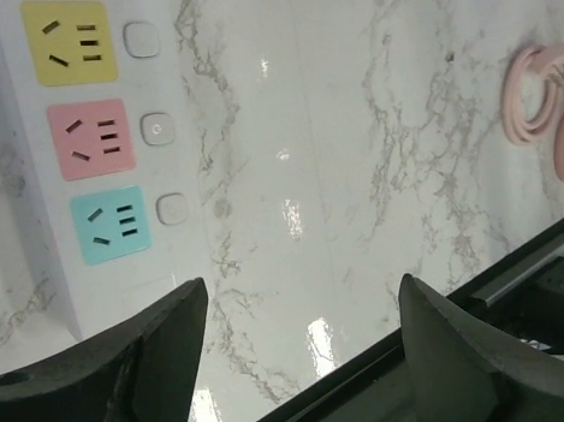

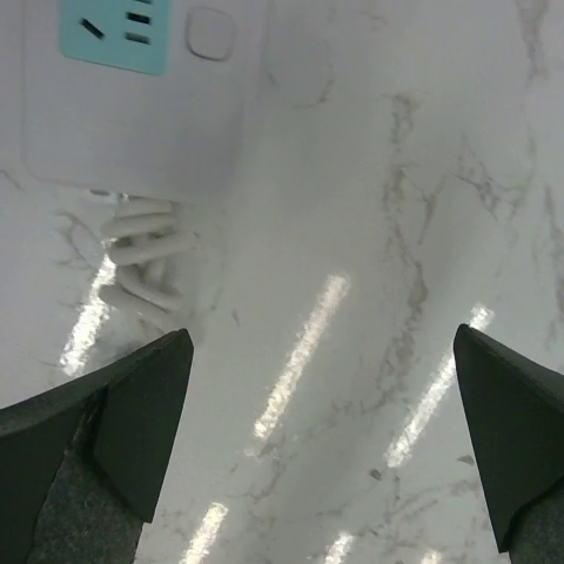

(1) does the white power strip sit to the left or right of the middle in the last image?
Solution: Left
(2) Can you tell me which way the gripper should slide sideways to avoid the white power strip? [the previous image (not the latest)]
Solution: Right
